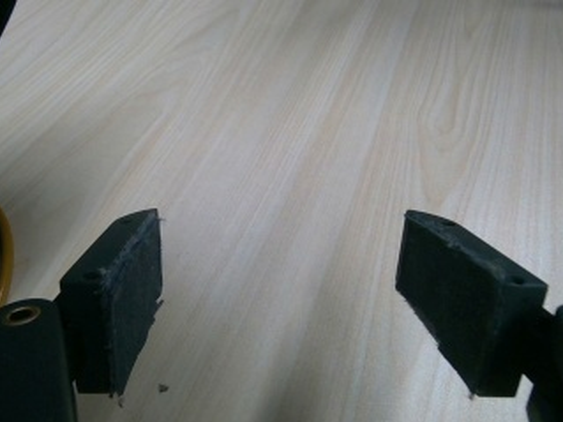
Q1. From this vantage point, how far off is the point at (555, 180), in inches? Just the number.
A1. 7.9

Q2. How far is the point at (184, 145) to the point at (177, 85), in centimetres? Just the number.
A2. 5.7

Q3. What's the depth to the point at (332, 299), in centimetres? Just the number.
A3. 16.1

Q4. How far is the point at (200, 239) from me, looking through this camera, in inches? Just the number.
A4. 7.0

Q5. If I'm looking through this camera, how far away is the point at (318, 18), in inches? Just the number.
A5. 11.5

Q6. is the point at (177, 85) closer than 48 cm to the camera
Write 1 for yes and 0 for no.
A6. 1

